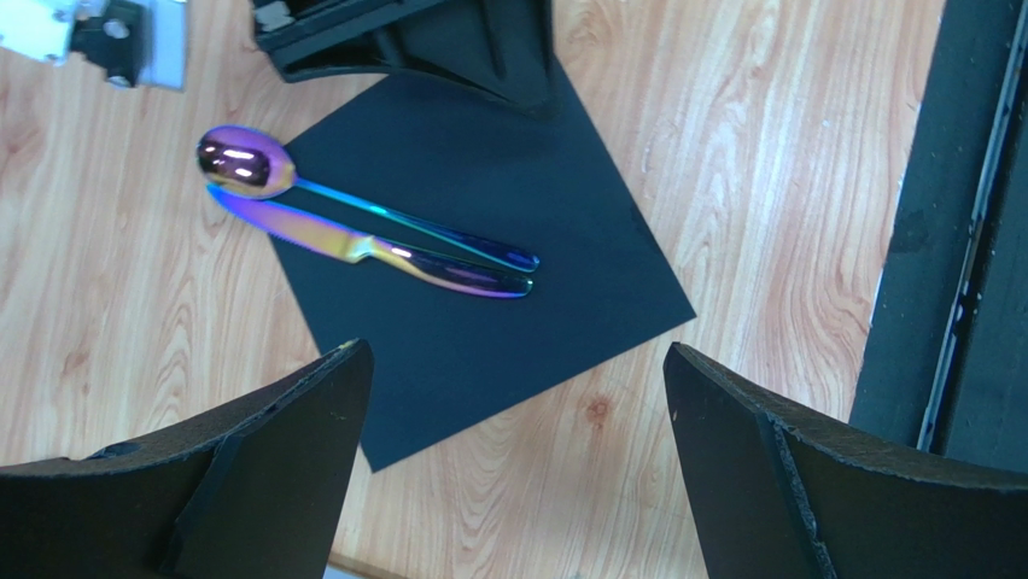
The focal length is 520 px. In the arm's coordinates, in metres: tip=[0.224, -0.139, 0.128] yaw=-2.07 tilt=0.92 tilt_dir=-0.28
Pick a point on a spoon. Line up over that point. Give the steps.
Spoon: pixel (247, 165)
Where the gripper would land: (584, 333)
Gap right in the image ~ -0.186 m
Gap up in the image ~ 0.090 m
Image right, in the arm's axes = (cos(yaw), sin(yaw)) = (cos(-2.07), sin(-2.07)) = (-0.479, -0.878)
Image up, in the arm's axes = (-sin(yaw), cos(yaw)) = (0.878, -0.479)
Move = gap right * image right + gap up * image up = -0.186 * (-0.479, -0.878) + 0.090 * (0.878, -0.479) = (0.168, 0.120) m
Target = tip + move = (0.224, -0.139) + (0.168, 0.120) = (0.392, -0.019) m
Length of the move = sqrt(0.168**2 + 0.120**2) = 0.206 m
Lined up before the move (within 0.02 m)? 0.206 >= 0.02, so no
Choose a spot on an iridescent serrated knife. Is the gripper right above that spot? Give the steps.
Iridescent serrated knife: pixel (291, 223)
Where the gripper would land: (584, 333)
Gap right in the image ~ -0.174 m
Gap up in the image ~ 0.060 m
Image right, in the arm's axes = (cos(yaw), sin(yaw)) = (cos(-2.07), sin(-2.07)) = (-0.479, -0.878)
Image up, in the arm's axes = (-sin(yaw), cos(yaw)) = (0.878, -0.479)
Move = gap right * image right + gap up * image up = -0.174 * (-0.479, -0.878) + 0.060 * (0.878, -0.479) = (0.136, 0.124) m
Target = tip + move = (0.224, -0.139) + (0.136, 0.124) = (0.360, -0.015) m
Length of the move = sqrt(0.136**2 + 0.124**2) = 0.184 m
Lined up (within 0.02 m)? 0.184 >= 0.02, so no
